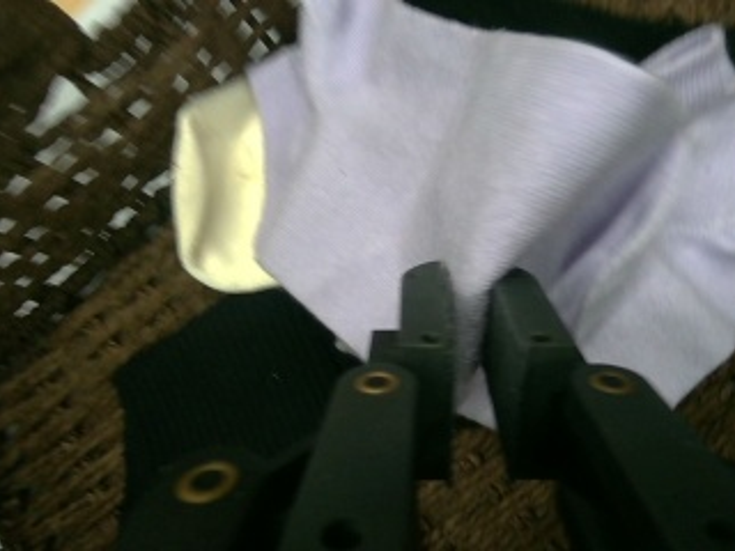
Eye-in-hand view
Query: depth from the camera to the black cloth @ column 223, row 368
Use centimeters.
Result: 16.5
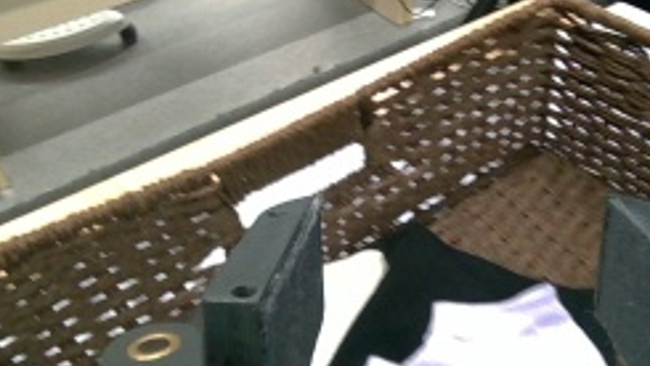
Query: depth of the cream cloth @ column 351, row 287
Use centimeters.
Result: 31.8
